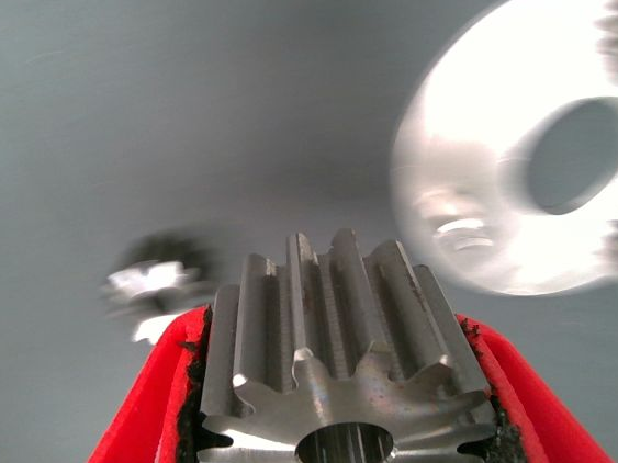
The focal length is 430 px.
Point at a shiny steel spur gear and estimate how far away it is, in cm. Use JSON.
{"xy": [343, 373], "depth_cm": 6.6}
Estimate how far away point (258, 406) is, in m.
0.07
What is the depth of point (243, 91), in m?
0.16
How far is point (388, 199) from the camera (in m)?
0.18
